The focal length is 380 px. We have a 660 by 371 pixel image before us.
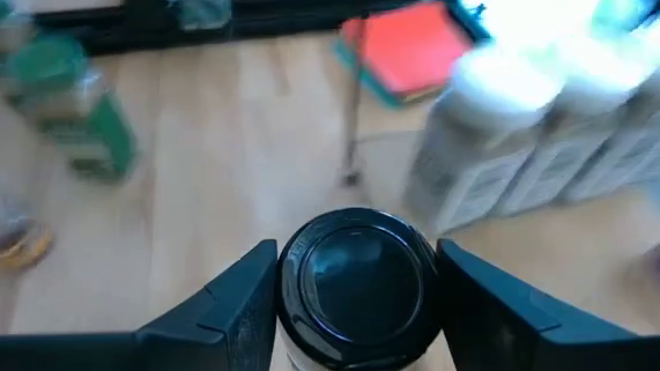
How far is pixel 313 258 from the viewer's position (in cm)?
9.3

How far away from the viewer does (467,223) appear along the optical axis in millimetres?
237

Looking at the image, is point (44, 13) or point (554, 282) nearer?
point (554, 282)

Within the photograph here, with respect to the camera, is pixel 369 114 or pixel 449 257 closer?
pixel 449 257

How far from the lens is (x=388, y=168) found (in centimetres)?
27.0

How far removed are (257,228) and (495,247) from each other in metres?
0.168

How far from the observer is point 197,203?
0.298 m

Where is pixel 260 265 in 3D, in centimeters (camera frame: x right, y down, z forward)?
(-1.6, 1.9, 8.6)

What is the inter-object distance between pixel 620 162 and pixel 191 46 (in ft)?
1.373

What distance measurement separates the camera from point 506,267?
8.87 inches

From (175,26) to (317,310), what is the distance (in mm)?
433

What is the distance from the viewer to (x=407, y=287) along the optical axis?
0.092 m

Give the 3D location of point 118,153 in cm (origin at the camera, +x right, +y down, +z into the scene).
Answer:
(-17.3, -2.6, 30.1)

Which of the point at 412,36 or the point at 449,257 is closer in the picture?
the point at 449,257

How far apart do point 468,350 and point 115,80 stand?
1.399 feet

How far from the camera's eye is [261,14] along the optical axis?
0.448 meters

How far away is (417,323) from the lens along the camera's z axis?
88 millimetres
